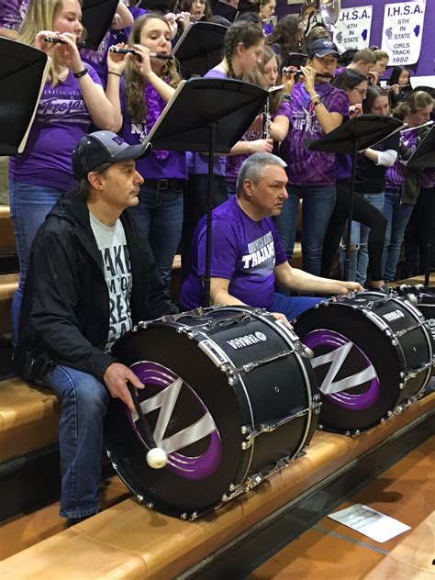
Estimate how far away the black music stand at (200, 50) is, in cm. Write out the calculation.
Edge pixels: (200, 21), (200, 76)
Physical size ≈ 29.6 cm
Size in the image = 76 − 21 = 55 px
Focal length ≈ 660 px
Distance = focal length × physical size / size in the image = 660 × 29.6 / 55 = 355.2 cm
